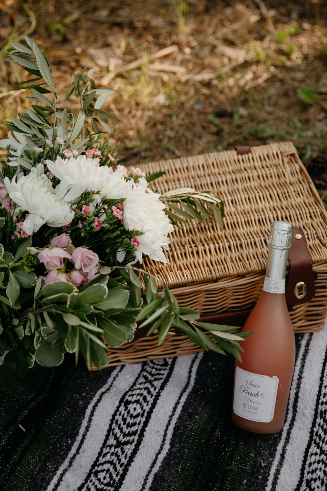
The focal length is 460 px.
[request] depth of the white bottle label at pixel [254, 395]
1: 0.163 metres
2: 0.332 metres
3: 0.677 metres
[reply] 3
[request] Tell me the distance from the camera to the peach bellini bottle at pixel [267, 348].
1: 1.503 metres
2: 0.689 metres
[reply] 2
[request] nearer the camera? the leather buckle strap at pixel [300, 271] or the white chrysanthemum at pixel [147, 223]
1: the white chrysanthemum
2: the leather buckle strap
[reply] 1
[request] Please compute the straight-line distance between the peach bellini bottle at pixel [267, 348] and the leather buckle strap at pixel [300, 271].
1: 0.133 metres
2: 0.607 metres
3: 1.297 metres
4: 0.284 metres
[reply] 1
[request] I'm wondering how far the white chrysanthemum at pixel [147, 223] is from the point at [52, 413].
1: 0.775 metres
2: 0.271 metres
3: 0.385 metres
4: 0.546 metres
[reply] 3
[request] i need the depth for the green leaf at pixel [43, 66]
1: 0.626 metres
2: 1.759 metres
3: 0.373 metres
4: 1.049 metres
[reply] 1
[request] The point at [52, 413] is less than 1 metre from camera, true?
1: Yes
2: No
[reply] 1
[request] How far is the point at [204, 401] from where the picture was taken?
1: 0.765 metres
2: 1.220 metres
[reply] 1
